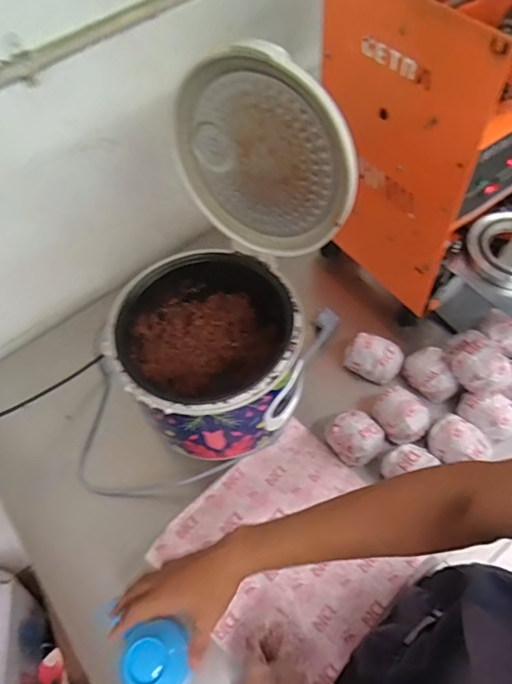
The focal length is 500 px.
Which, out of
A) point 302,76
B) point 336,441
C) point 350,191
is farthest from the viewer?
point 336,441

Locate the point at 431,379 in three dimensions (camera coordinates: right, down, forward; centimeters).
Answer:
(26.8, 5.8, 75.8)

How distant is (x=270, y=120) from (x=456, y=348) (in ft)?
1.476

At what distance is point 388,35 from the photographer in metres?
0.565

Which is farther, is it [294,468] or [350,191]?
[294,468]

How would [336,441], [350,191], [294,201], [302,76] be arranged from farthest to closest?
[336,441]
[294,201]
[350,191]
[302,76]

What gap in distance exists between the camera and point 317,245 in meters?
0.634

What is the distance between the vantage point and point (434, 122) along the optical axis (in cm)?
57.0

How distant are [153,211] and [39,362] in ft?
1.350

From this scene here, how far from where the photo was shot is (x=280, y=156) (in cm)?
59.4

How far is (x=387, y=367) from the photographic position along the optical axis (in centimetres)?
77.4

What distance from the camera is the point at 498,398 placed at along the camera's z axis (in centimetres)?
72.0

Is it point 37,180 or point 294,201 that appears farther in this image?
point 37,180

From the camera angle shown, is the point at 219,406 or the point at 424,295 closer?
the point at 219,406

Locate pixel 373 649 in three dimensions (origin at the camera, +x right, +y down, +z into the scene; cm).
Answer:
(12.6, 32.9, 53.3)

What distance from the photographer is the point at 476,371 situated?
713 millimetres

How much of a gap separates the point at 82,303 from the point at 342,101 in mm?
608

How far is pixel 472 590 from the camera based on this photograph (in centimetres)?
46.6

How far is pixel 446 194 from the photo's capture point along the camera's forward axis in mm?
614

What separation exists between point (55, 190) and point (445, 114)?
573 millimetres

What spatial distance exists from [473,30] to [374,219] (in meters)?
0.308

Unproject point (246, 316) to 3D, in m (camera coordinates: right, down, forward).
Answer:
(-0.015, -0.038, 0.760)

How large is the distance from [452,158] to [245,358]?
37.0 cm
